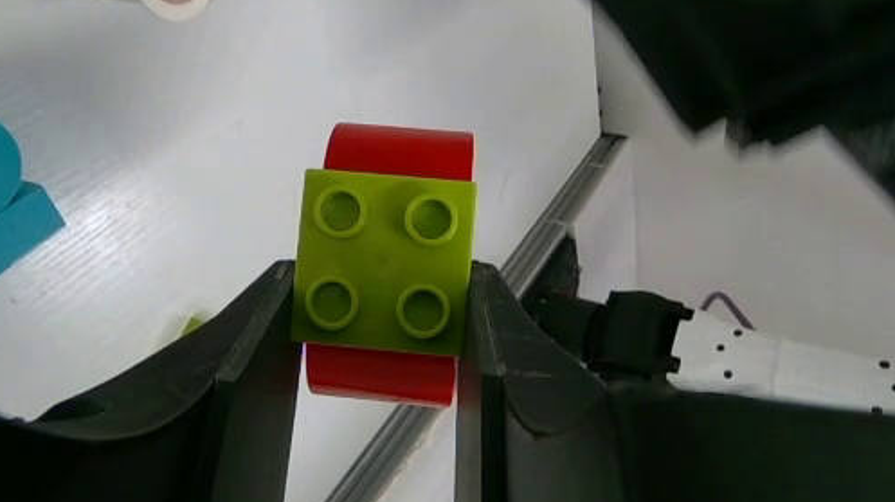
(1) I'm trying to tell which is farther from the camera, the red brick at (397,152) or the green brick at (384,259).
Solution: The red brick.
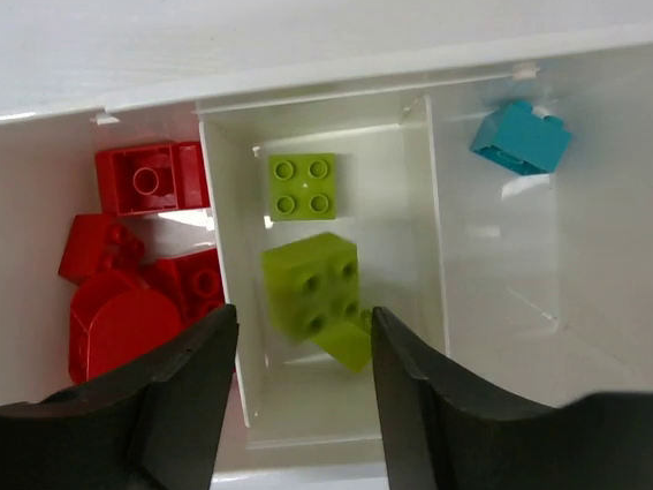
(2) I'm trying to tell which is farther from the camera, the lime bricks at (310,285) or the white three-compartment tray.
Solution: The lime bricks.
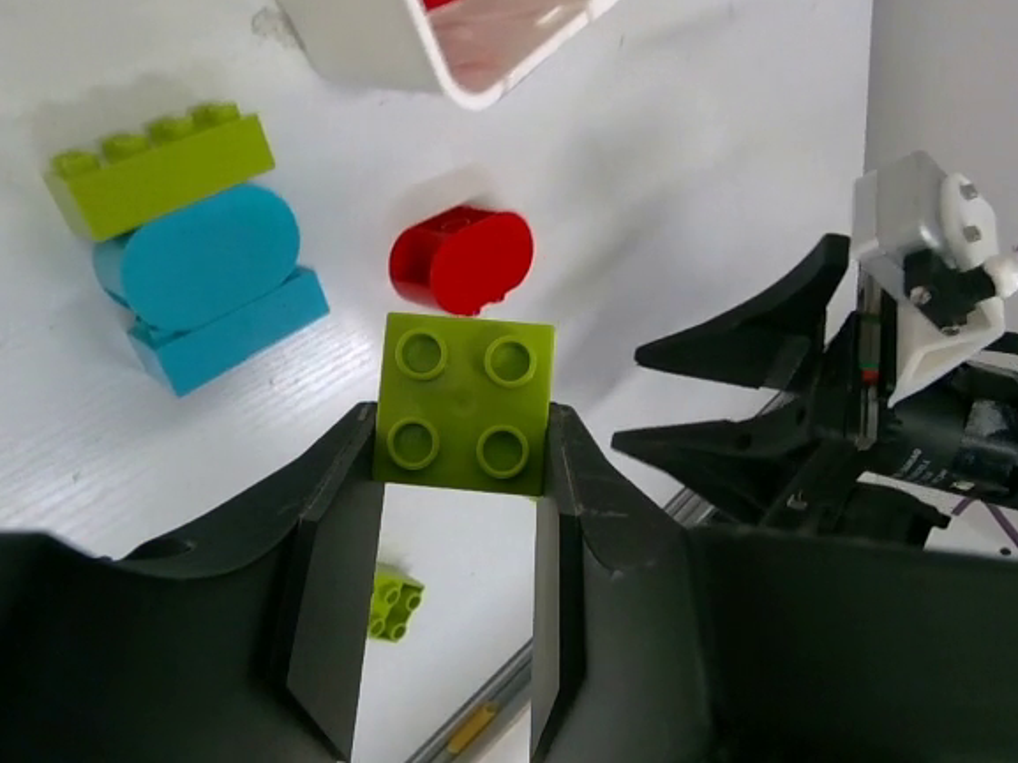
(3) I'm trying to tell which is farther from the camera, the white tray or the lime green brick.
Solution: The white tray.
